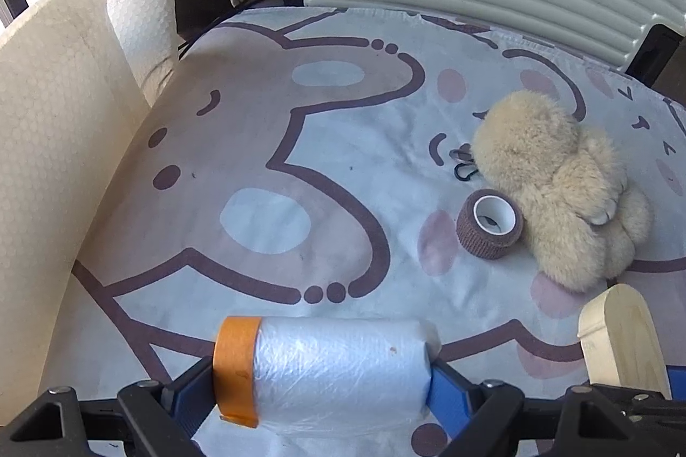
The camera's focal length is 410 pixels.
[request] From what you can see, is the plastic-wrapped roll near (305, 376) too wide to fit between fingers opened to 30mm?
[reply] Yes.
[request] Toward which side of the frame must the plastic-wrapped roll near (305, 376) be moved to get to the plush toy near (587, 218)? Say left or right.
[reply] right
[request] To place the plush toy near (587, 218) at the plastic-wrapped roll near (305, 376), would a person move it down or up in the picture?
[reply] down
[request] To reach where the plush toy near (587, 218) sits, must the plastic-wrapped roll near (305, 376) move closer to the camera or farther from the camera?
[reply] farther
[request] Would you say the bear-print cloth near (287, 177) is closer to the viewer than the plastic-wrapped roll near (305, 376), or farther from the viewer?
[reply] farther
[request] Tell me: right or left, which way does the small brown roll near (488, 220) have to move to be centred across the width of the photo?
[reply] left
